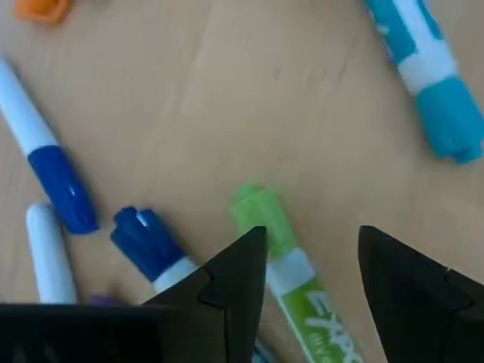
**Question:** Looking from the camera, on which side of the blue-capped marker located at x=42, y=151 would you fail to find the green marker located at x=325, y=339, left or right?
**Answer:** left

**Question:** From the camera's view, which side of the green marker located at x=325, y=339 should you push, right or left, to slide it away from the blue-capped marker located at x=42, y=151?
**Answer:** left

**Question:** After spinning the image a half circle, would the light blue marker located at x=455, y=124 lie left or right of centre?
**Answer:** left

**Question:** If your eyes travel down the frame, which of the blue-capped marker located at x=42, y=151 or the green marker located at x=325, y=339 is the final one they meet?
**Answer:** the green marker

